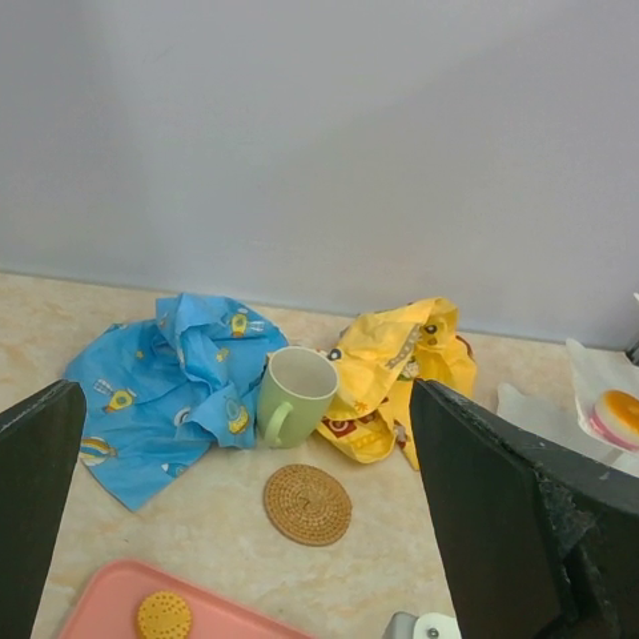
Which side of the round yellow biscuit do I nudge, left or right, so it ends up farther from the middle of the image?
right
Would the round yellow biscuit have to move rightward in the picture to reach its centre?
yes
